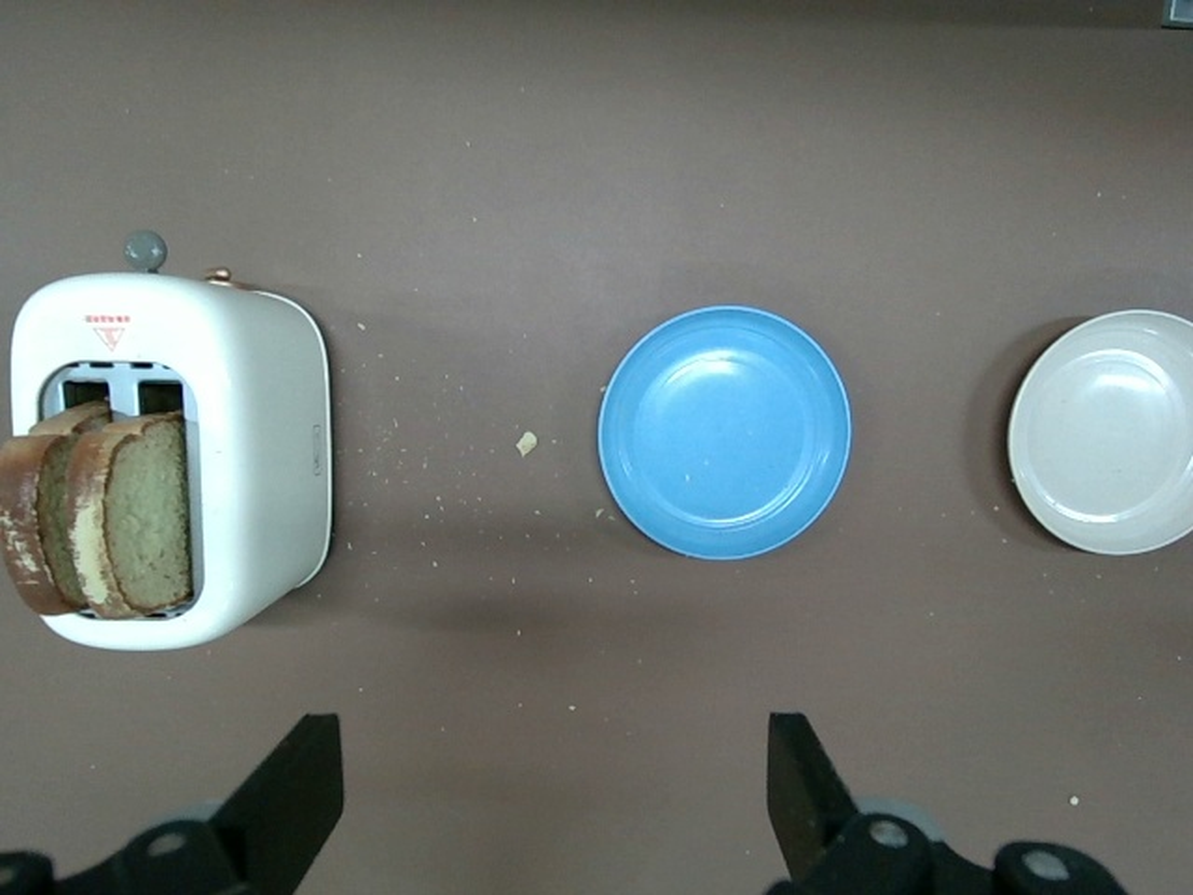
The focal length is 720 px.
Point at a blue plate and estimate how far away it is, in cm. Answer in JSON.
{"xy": [722, 437], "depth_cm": 57.9}
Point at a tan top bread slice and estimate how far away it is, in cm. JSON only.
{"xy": [125, 476], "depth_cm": 36.6}
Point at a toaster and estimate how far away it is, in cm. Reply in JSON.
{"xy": [226, 353], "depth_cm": 41.1}
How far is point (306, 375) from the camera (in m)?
0.511
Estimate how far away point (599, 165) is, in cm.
55.9
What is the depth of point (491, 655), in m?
0.599
